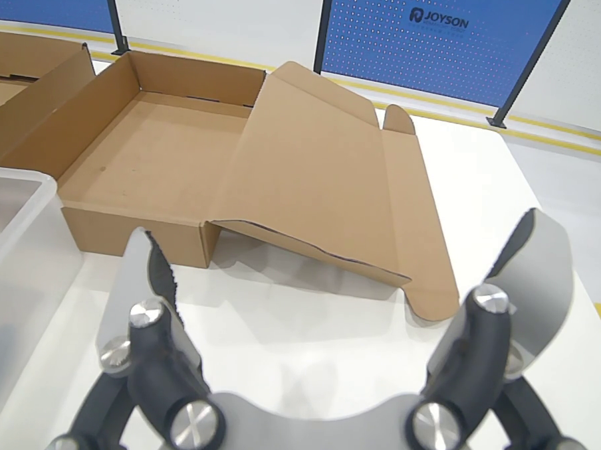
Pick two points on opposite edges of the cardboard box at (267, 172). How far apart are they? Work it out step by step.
Real span ≈ 48.1 cm
Edge pixels: (38, 126), (434, 206)
Span in the image = √((434 - 38)² + (206 - 126)²) = 404 px
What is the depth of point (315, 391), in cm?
25.6
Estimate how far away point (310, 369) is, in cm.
26.7
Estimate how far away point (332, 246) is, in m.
0.308
